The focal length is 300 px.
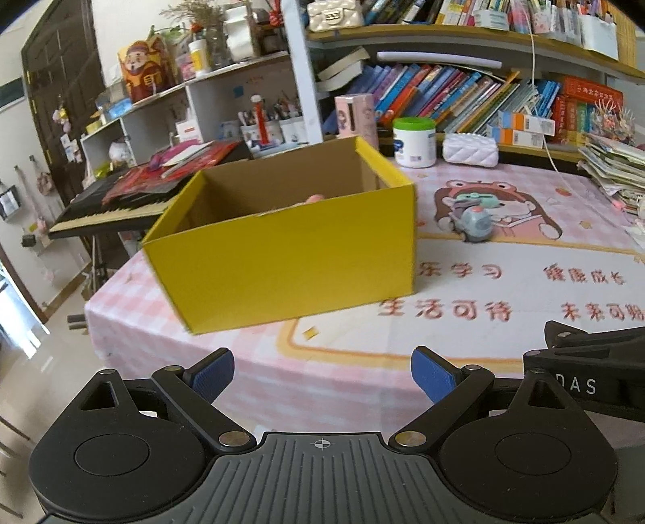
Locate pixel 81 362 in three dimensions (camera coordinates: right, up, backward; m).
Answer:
(-1.453, -0.510, -1.314)

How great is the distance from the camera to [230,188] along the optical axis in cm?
42.3

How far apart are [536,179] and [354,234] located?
0.54 meters

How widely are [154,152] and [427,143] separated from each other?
1.12m

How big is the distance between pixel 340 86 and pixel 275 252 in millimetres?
614

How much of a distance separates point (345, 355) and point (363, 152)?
0.876ft

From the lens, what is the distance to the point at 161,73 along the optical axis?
0.76 meters

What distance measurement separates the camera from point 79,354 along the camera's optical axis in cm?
137.6

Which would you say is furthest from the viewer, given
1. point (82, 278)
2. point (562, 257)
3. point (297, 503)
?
point (82, 278)

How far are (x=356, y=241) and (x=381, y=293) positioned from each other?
0.230 feet

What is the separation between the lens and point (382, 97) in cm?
67.5

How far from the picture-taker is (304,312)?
300 mm

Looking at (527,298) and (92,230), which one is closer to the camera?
(527,298)

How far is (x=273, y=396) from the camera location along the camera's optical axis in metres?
0.29

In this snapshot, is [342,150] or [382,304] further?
[342,150]

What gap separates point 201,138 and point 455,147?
780 millimetres

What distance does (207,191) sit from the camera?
0.42m

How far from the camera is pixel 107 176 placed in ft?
3.40

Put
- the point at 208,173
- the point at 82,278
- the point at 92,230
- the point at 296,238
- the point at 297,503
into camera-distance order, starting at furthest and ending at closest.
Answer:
1. the point at 82,278
2. the point at 92,230
3. the point at 208,173
4. the point at 296,238
5. the point at 297,503

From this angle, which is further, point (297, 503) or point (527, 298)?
point (527, 298)

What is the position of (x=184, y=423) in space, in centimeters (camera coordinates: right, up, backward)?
(-3.6, -3.8, -6.6)

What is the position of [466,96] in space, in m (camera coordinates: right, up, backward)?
(0.361, 0.460, -0.599)

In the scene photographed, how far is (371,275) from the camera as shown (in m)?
0.28
